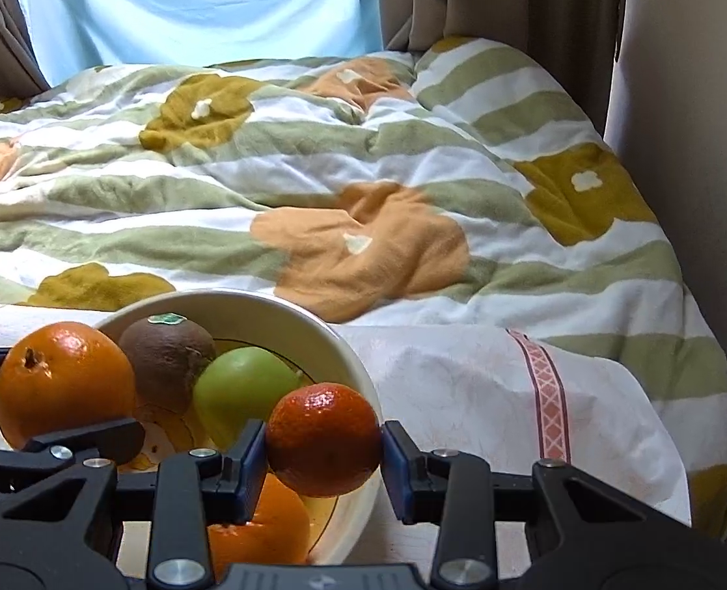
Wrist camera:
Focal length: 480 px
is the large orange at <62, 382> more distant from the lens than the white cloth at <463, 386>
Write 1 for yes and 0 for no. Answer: 0
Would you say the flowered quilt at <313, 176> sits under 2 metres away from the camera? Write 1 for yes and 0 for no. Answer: 1
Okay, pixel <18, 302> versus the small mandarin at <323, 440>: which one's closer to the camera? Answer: The small mandarin at <323, 440>, it seems.
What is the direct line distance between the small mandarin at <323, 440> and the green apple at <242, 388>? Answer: The distance is about 9.6 centimetres.
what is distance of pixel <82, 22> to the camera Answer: Looks like 118.8 centimetres.
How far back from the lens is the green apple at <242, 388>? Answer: I'd say 20.9 centimetres.
